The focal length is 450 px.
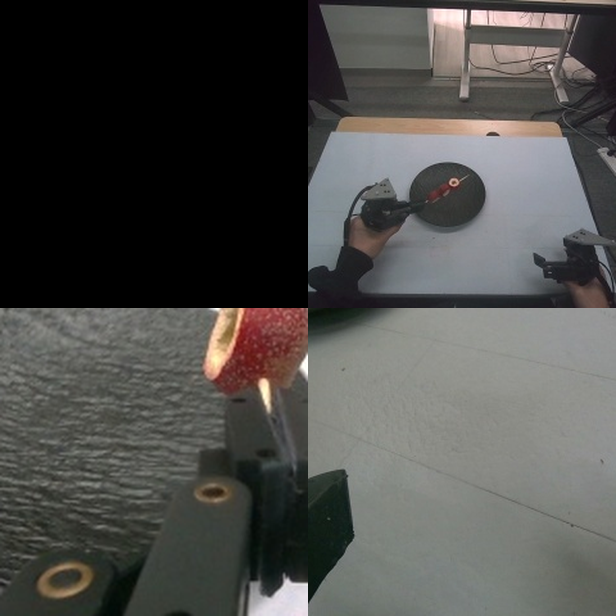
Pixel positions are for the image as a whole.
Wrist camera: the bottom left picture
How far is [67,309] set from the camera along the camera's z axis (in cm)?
28.7

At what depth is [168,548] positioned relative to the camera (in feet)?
0.223

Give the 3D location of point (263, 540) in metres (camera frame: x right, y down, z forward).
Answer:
(0.022, 0.016, 0.088)

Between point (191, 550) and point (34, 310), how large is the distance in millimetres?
249

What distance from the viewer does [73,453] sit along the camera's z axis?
225 mm

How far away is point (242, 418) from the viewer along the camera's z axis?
4.02 inches

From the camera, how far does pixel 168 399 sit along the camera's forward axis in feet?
0.833

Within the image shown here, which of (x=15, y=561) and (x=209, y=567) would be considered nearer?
(x=209, y=567)

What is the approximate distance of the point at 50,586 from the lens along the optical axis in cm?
6.5

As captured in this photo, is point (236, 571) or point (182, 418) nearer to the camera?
point (236, 571)

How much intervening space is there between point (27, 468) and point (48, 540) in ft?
0.140

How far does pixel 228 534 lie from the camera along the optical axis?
0.070 metres

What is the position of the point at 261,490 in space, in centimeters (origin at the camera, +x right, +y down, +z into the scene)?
(2.1, 0.6, 8.6)

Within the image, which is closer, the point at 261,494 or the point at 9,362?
the point at 261,494

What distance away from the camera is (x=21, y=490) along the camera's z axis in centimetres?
20.8
